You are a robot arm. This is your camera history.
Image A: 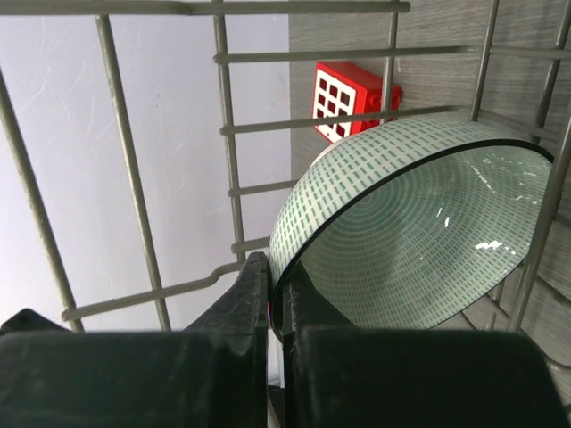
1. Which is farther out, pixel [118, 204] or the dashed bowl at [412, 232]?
pixel [118, 204]
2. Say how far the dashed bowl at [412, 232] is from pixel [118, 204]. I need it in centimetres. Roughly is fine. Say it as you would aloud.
fifty-two centimetres
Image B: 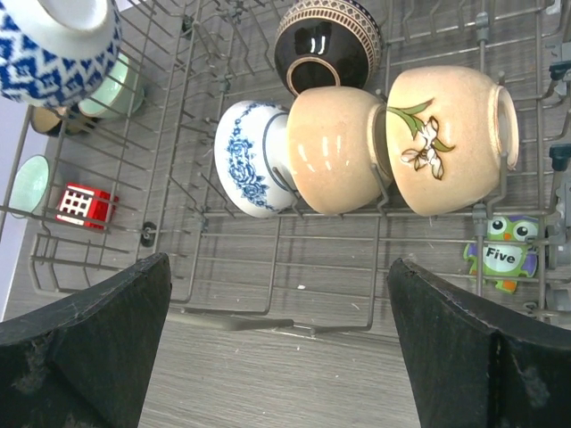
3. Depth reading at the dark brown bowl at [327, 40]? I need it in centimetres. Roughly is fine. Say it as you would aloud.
thirty-five centimetres
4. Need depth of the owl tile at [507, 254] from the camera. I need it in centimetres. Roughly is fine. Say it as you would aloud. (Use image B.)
thirty-two centimetres
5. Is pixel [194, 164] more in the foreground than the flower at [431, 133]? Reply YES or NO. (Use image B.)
NO
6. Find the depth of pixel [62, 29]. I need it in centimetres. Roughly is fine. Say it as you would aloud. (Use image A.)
forty-nine centimetres
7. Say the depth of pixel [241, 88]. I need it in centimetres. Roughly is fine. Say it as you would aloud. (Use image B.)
fifty-four centimetres
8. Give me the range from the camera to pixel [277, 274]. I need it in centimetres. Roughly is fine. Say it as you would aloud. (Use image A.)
twelve centimetres
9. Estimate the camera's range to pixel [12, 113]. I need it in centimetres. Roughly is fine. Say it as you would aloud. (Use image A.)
thirteen centimetres
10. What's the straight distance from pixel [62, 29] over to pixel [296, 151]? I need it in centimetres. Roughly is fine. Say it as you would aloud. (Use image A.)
thirty-four centimetres
